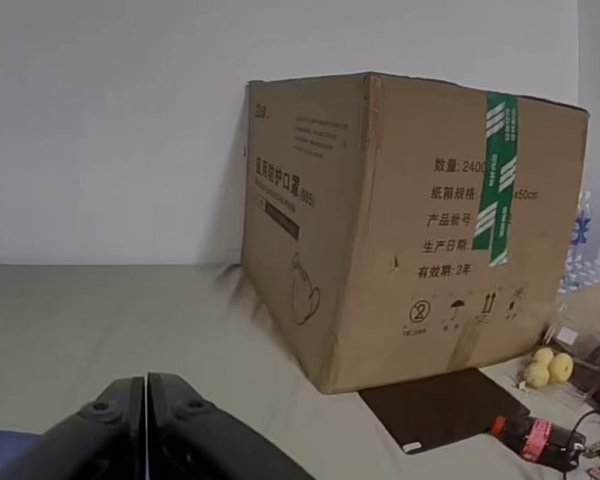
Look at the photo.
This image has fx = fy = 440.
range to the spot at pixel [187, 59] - 1032 mm
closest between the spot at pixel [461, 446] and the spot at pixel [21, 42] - the spot at pixel [461, 446]
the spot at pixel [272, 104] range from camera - 960 mm
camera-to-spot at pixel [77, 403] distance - 574 mm
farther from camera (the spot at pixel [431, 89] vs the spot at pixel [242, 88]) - the spot at pixel [242, 88]
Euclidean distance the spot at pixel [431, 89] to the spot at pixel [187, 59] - 677 mm
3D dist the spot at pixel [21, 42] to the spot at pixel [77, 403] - 872 mm
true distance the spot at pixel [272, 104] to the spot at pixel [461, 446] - 766 mm
